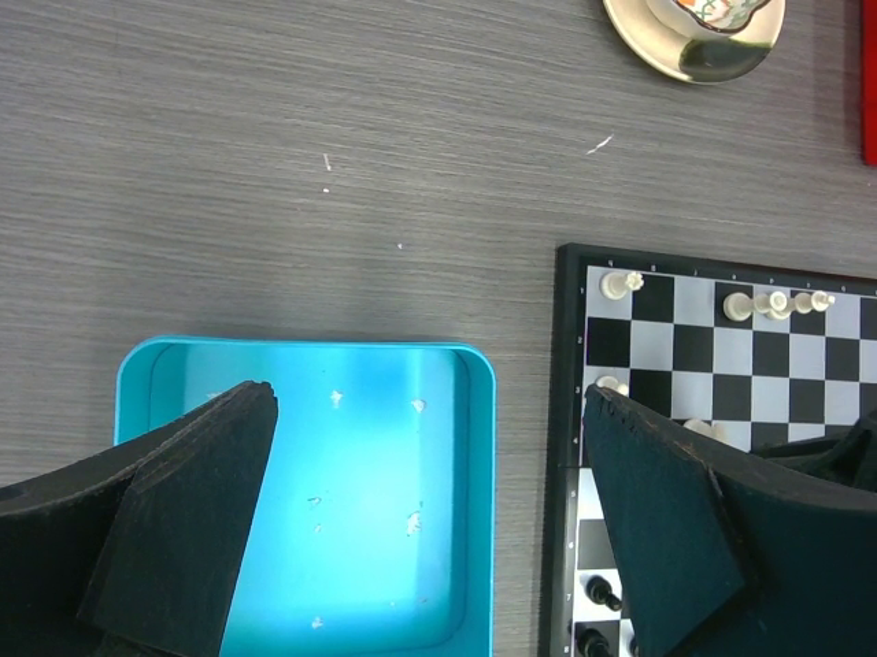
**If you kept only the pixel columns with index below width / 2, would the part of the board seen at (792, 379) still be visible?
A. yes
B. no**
B

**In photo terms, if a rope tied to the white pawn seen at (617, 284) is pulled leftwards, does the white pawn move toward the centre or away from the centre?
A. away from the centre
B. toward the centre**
B

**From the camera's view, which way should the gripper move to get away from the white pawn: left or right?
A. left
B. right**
A

